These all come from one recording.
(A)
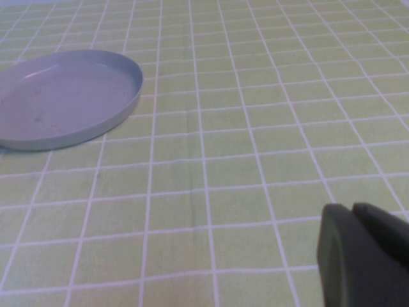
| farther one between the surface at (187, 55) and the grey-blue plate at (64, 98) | the surface at (187, 55) |
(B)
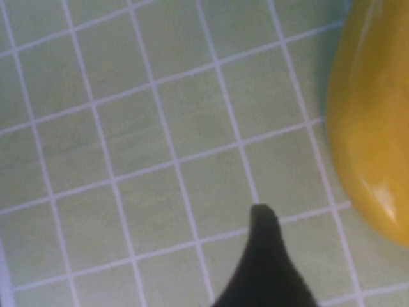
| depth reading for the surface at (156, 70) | 0.251 m |
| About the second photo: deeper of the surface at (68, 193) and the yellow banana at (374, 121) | the surface at (68, 193) |
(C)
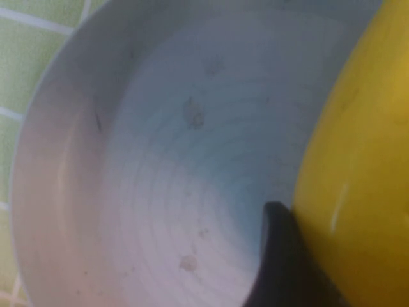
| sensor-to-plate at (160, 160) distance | 0.171 m |
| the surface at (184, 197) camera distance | 0.171 m |
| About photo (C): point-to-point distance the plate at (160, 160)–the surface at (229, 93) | 0.042 m |
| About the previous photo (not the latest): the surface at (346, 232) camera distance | 0.232 m |
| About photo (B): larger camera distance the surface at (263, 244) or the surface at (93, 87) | the surface at (93, 87) |
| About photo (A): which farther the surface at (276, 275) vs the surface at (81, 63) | the surface at (81, 63) |
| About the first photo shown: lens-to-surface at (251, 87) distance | 0.459 m |
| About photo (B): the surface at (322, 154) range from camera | 0.235 m |
